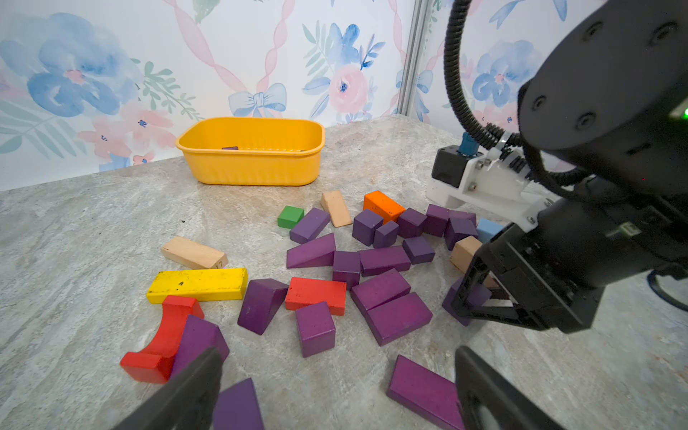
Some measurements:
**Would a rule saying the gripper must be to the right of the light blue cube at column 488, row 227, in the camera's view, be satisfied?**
no

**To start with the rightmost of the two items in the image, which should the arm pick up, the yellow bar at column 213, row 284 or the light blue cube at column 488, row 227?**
the light blue cube

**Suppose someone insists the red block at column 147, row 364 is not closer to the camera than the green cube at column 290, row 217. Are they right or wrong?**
wrong

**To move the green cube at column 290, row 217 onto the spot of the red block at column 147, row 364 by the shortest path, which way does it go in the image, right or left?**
left

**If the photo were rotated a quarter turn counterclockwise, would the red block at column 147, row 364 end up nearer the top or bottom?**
bottom

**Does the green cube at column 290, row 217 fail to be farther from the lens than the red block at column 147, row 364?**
no

